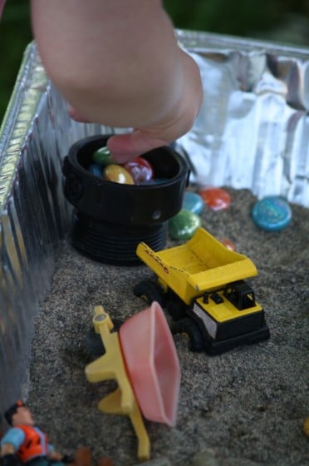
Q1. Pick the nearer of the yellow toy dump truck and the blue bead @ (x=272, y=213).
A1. The yellow toy dump truck.

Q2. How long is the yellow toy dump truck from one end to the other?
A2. 7.6 cm.

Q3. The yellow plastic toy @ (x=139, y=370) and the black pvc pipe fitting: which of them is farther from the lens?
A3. The black pvc pipe fitting.

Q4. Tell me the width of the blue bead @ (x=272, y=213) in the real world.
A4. 2.4 cm.

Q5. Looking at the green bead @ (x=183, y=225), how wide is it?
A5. 2.0 cm.

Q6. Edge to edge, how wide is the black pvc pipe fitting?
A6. 7.0 cm.

